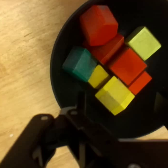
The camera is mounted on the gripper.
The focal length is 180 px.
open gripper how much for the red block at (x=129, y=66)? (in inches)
1.5in

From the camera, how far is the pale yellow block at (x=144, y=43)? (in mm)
216mm

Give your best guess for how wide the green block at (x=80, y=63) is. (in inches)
1.5in

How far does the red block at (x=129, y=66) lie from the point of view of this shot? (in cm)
22.5cm

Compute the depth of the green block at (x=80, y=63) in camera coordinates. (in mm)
216mm

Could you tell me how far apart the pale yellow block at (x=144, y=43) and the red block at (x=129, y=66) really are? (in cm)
3.2cm

